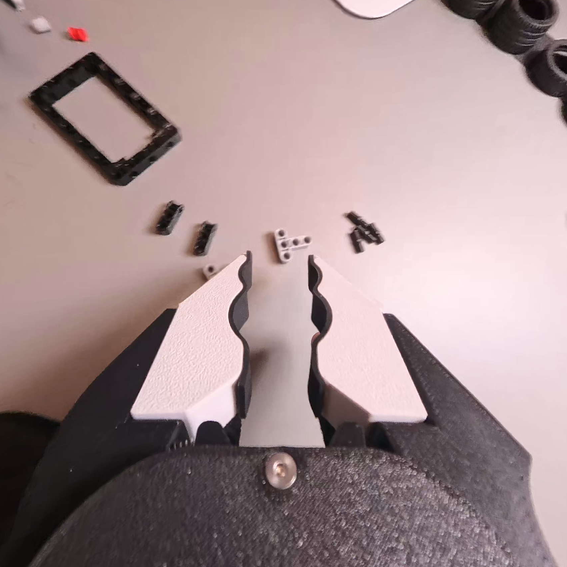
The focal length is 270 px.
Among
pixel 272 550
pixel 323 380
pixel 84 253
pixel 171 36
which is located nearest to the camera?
pixel 272 550

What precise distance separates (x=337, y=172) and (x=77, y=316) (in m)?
0.20

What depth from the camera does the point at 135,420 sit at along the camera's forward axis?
61 mm

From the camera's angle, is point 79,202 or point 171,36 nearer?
point 79,202

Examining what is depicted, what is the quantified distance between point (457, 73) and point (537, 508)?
0.32m

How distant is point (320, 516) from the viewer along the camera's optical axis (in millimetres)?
44

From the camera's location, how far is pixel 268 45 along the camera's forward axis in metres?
0.21

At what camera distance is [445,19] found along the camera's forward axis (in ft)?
0.76

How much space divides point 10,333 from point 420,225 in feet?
0.92

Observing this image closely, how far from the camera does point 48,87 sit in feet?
0.59

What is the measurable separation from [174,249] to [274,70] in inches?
6.32

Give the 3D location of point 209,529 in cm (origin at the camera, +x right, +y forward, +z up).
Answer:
(-1.2, 4.3, -3.9)

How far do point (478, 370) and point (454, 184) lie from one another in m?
0.14

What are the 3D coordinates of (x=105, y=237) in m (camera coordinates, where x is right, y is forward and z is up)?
(-0.118, 0.177, 0.031)

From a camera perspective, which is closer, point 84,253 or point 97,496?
point 97,496

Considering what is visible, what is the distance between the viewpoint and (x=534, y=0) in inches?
8.65

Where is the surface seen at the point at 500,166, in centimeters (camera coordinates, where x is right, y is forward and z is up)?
(17.1, 21.3, 9.3)

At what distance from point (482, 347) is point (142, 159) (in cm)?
26.5

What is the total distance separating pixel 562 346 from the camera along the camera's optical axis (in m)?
0.19

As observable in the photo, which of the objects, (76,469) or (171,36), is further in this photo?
(171,36)

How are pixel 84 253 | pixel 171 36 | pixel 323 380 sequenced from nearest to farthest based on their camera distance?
pixel 323 380 < pixel 84 253 < pixel 171 36

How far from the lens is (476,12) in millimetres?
228

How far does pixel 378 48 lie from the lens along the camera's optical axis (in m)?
0.22
